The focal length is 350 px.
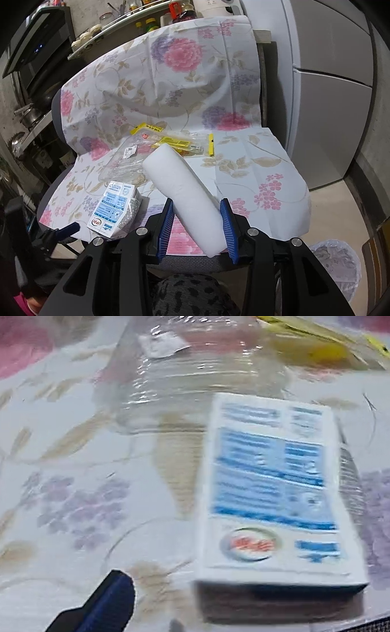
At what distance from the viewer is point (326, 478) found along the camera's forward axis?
153 millimetres

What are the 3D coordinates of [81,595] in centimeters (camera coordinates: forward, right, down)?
(15.8, -5.7, 5.7)

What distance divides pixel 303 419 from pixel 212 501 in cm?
7.3

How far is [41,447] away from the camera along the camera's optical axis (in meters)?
0.23

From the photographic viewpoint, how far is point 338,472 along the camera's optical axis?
15.6 cm

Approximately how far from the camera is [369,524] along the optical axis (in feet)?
0.55

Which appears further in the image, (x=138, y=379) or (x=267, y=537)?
(x=138, y=379)

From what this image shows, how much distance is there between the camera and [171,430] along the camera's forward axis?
0.23 metres

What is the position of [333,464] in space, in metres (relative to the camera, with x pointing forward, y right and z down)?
(0.158, 0.066, -0.004)

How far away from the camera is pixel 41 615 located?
0.497 ft

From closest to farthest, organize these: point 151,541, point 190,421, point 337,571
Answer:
point 337,571 → point 151,541 → point 190,421

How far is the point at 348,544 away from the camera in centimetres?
12.6

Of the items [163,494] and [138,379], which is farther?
[138,379]

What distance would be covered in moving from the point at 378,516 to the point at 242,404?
9.5cm

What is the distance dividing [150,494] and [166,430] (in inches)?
2.16

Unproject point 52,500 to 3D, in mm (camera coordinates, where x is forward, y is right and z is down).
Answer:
(192, -83, 15)

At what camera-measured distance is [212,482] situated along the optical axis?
0.472 feet

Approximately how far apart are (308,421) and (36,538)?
158 mm

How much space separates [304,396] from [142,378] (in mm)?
132

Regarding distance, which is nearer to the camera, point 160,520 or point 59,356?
point 160,520

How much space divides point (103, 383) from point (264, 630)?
23.0 cm

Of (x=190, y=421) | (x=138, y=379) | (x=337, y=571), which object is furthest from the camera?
(x=138, y=379)

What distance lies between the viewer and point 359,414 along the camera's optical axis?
23.7 cm
